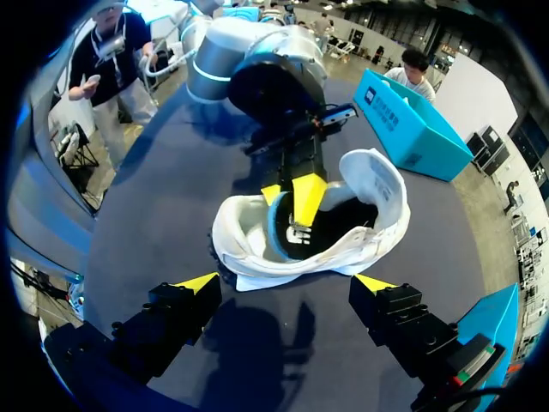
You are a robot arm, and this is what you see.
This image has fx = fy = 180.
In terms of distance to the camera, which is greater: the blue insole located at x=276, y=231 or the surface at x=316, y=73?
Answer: The surface at x=316, y=73 is further.
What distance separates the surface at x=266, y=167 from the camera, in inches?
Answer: Somewhere near 12.1 inches.
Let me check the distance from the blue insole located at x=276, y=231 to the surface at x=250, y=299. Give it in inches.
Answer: Around 4.8 inches.
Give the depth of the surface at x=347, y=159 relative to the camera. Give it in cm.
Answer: It's roughly 15.0 centimetres from the lens.
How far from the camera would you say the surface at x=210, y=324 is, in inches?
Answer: Somewhere near 7.0 inches.
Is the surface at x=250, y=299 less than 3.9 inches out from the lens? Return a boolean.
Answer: False
